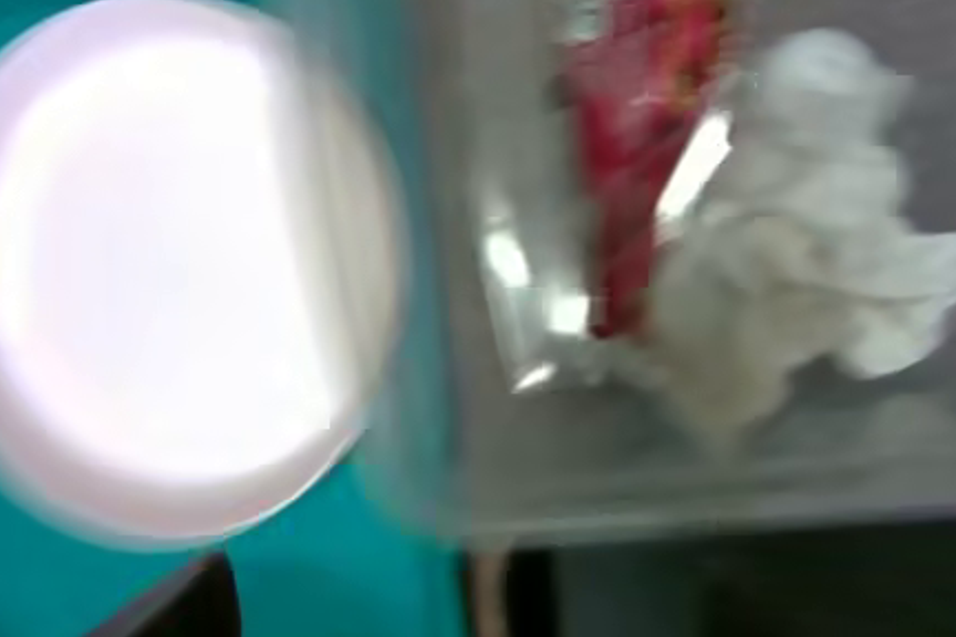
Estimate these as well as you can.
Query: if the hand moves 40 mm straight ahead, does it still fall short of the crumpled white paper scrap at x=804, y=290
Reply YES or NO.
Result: YES.
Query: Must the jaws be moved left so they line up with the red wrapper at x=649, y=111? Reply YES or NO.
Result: NO.
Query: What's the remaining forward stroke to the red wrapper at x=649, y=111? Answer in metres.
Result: 0.111 m.
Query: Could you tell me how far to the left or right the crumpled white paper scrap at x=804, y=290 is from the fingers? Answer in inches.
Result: Right 3.2 in.
